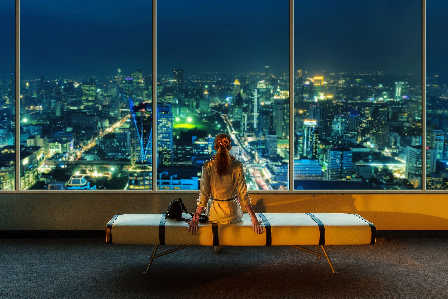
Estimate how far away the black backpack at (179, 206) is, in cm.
296.5
